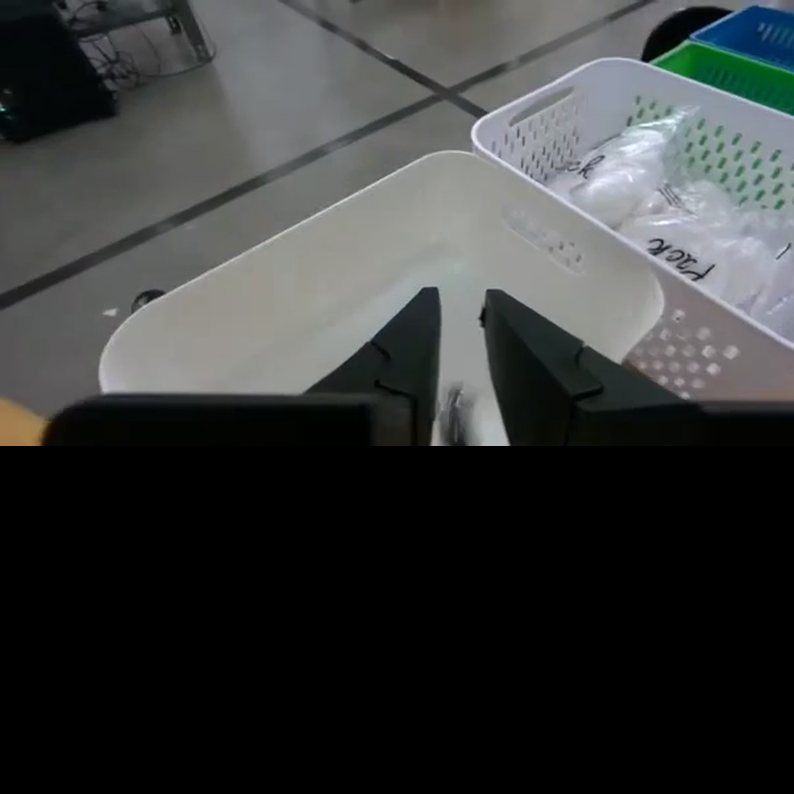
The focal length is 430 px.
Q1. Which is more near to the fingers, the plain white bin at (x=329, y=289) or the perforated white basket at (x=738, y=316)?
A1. perforated white basket

